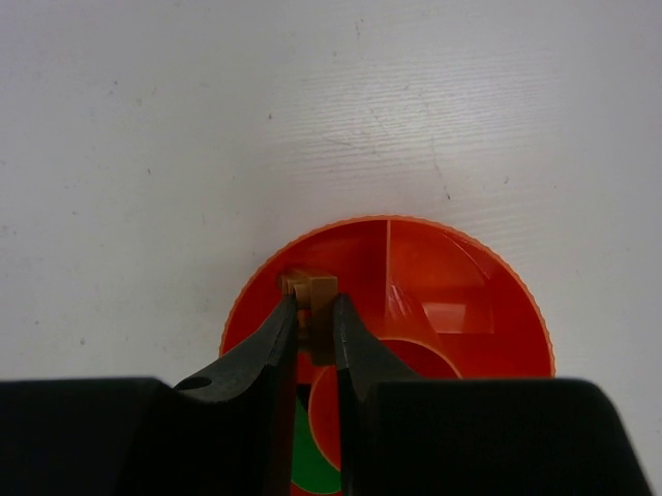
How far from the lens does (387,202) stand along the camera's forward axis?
262mm

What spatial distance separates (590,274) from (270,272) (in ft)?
0.686

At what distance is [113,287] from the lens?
278 mm

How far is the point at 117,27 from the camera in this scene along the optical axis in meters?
0.254

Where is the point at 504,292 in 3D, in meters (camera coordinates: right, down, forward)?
(0.083, 0.020, 0.199)

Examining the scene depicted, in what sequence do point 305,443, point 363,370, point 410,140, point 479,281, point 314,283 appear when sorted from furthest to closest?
1. point 410,140
2. point 479,281
3. point 305,443
4. point 314,283
5. point 363,370

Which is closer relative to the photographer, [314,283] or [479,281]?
[314,283]

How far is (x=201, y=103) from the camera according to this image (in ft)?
0.849

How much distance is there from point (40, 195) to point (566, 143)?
13.52 inches

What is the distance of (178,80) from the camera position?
0.844 feet

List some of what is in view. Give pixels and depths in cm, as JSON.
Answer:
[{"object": "round orange-red bowl", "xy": [455, 258], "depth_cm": 23.3}, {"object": "small orange-brown brick", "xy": [309, 286], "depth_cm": 13.7}]

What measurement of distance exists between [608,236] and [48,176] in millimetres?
369

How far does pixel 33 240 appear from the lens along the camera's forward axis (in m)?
0.276

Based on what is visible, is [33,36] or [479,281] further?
[33,36]

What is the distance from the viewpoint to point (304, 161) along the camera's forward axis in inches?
10.28

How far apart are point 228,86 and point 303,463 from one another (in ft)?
0.716

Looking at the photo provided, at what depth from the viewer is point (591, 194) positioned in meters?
0.256

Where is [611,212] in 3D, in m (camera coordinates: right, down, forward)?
(0.177, -0.025, 0.257)
